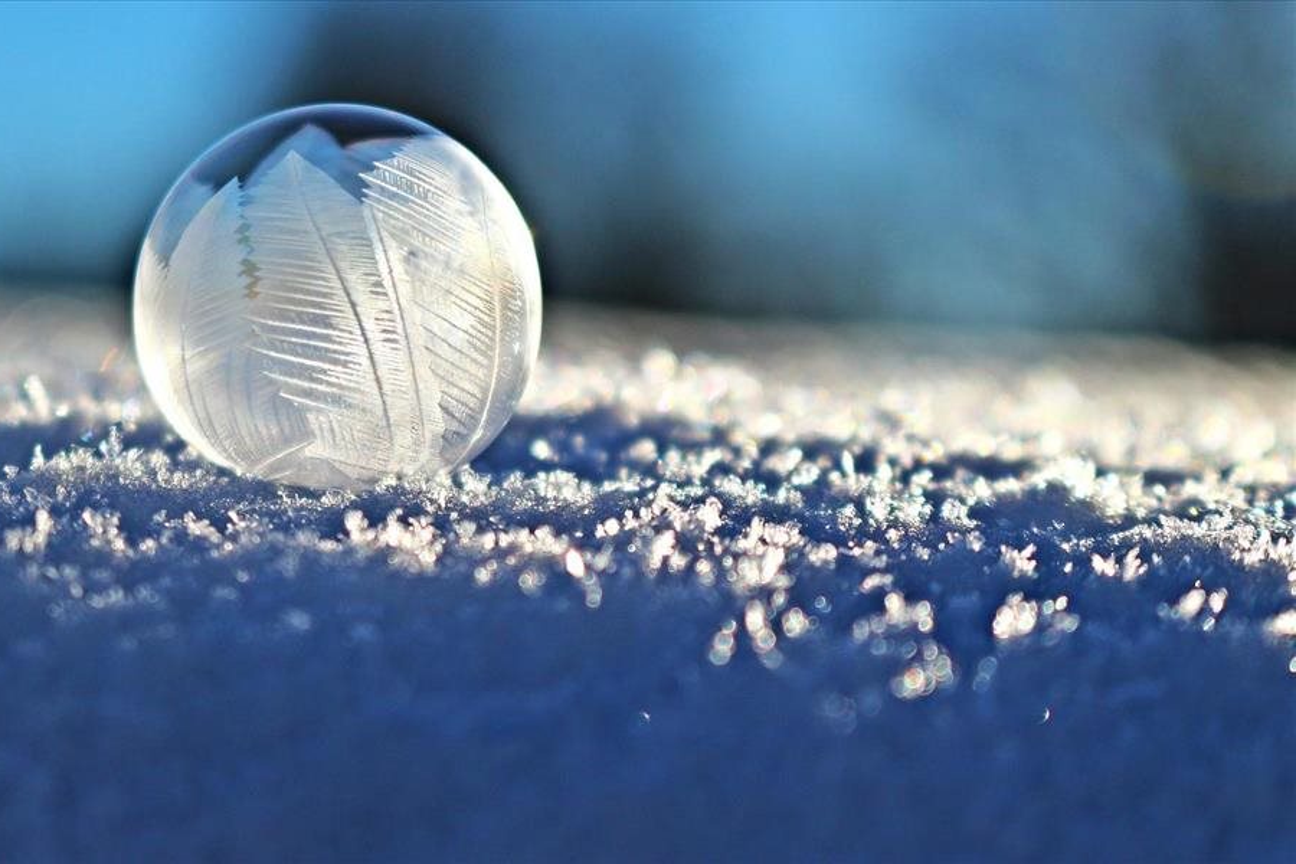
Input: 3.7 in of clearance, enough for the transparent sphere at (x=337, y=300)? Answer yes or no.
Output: Yes
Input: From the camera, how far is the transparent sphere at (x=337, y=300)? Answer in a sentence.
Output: In camera coordinates, the transparent sphere at (x=337, y=300) has a depth of 9.8 in.
